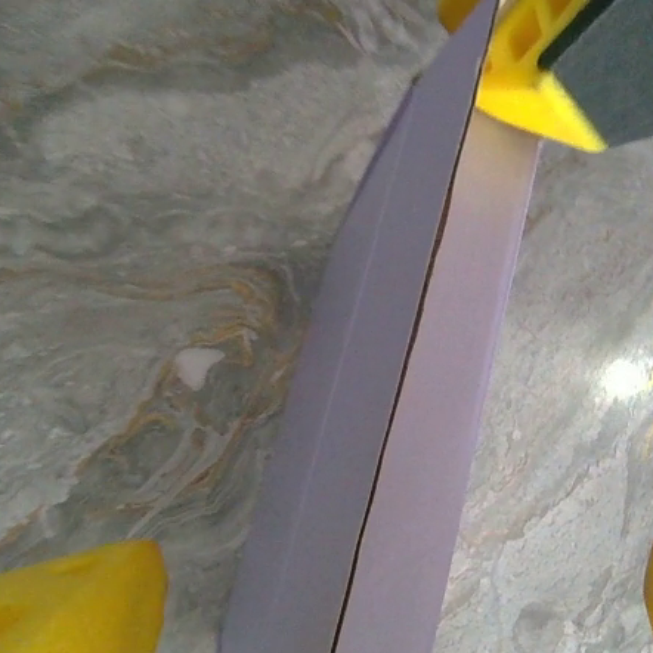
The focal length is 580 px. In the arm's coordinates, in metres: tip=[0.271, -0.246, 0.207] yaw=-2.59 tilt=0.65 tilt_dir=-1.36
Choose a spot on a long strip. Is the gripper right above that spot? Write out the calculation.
Long strip: pixel (393, 445)
Where the gripper would land: (364, 540)
Error right in the image ≈ 0.007 m
Error up in the image ≈ 0.021 m
Image right, in the arm's axes = (cos(yaw), sin(yaw)) = (cos(-2.59), sin(-2.59)) = (-0.852, -0.524)
Image up, in the arm's axes = (-sin(yaw), cos(yaw)) = (0.524, -0.852)
Move = error right * image right + error up * image up = 0.007 * (-0.852, -0.524) + 0.021 * (0.524, -0.852) = (0.005, -0.022) m
Goal = tip + move = (0.271, -0.246) + (0.005, -0.022) = (0.276, -0.268) m
Length of the move = sqrt(0.005^2 + (-0.022)^2) = 0.023 m
Lined up (within 0.02 m)? 0.023 >= 0.02, so no
